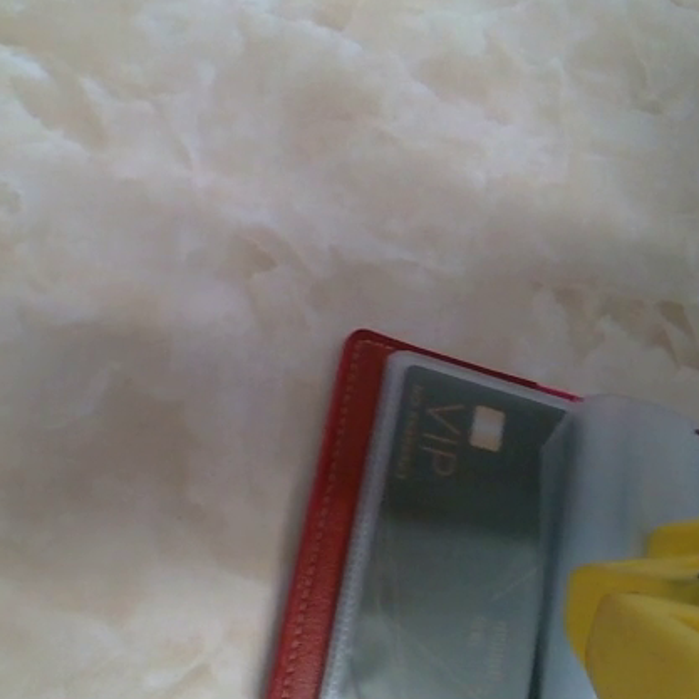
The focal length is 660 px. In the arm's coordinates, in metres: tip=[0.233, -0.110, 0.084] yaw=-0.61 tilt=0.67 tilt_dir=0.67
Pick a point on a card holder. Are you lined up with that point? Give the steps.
Card holder: at (466, 485)
Going straight down, the gripper lands at: (194, 569)
Error right in the image ≈ 0.069 m
Error up in the image ≈ 0.021 m
Image right, in the arm's axes = (cos(yaw), sin(yaw)) = (cos(-0.61), sin(-0.61)) = (0.820, -0.573)
Image up, in the arm's axes = (-sin(yaw), cos(yaw)) = (0.573, 0.820)
Move = error right × image right + error up × image up = 0.069 × (0.820, -0.573) + 0.021 × (0.573, 0.820) = (0.069, -0.022) m
New position = tip + move = (0.233, -0.110) + (0.069, -0.022) = (0.302, -0.132) m
Length of the move = √(0.069² + (-0.022)²) = 0.072 m
Lined up (within 0.02 m)? 0.072 ≥ 0.02, so no
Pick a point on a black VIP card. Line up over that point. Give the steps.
Black VIP card: at (445, 636)
Going straight down, the gripper lands at: (194, 569)
Error right in the image ≈ 0.062 m
Error up in the image ≈ -0.015 m
Image right, in the arm's axes = (cos(yaw), sin(yaw)) = (cos(-0.61), sin(-0.61)) = (0.820, -0.573)
Image up, in the arm's axes = (-sin(yaw), cos(yaw)) = (0.573, 0.820)
Move = error right × image right + error up × image up = 0.062 × (0.820, -0.573) + (-0.015) × (0.573, 0.820) = (0.042, -0.048) m
New position = tip + move = (0.233, -0.110) + (0.042, -0.048) = (0.275, -0.158) m
Length of the move = √(0.042² + (-0.048)²) = 0.064 m
Lined up to begin with (within 0.02 m)? 0.064 ≥ 0.02, so no
